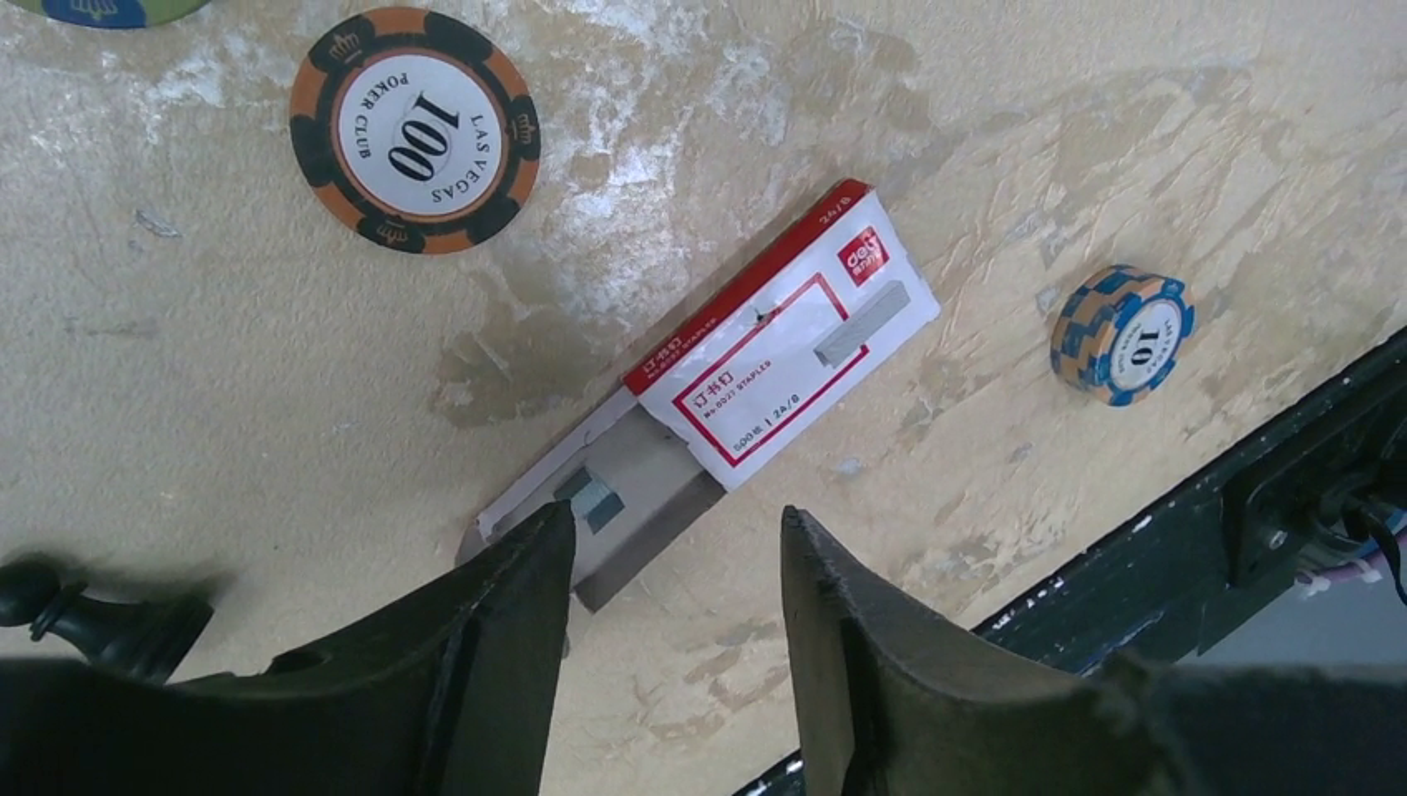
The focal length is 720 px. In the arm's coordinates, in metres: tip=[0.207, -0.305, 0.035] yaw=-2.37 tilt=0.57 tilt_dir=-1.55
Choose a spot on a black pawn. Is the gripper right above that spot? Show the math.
Black pawn: pixel (133, 639)
Spot straight below the gripper: (650, 483)
Error right in the image ≈ -0.099 m
Error up in the image ≈ -0.008 m
Image right, in the arm's axes = (cos(yaw), sin(yaw)) = (cos(-2.37), sin(-2.37)) = (-0.717, -0.697)
Image up, in the arm's axes = (-sin(yaw), cos(yaw)) = (0.697, -0.717)
Move = error right × image right + error up × image up = -0.099 × (-0.717, -0.697) + (-0.008) × (0.697, -0.717) = (0.065, 0.075) m
New position = tip + move = (0.207, -0.305) + (0.065, 0.075) = (0.272, -0.230) m
Distance to move = √(0.065² + 0.075²) = 0.099 m
Lined up (within 0.02 m)? 0.099 ≥ 0.02, so no
